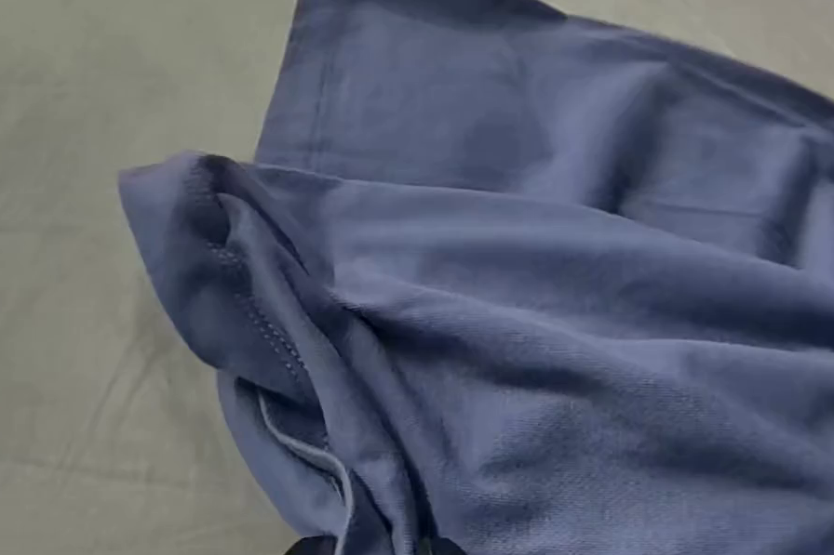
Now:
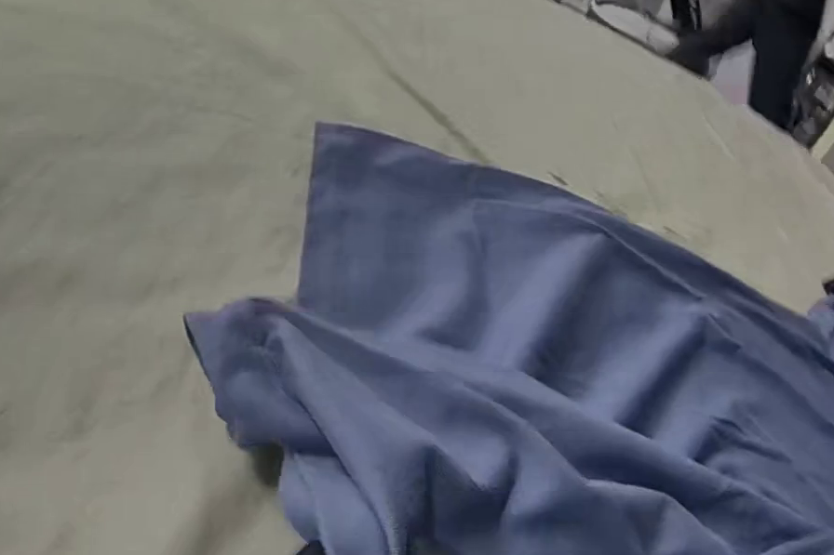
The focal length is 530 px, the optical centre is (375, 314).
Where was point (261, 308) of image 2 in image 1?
moved
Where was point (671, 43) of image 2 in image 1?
out of view
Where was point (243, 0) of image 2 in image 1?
out of view
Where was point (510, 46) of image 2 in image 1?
out of view
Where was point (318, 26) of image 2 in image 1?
out of view
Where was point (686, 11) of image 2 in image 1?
out of view
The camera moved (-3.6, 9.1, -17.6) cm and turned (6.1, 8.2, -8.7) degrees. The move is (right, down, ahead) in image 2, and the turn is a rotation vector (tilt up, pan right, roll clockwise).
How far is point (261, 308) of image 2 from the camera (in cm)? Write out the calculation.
Match in image 1: it moved, so can't triangulate
Depth ≈ 17.6 cm
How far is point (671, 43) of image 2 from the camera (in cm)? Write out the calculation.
Match in image 1: out of view, so can't triangulate
Depth ≈ 222.6 cm
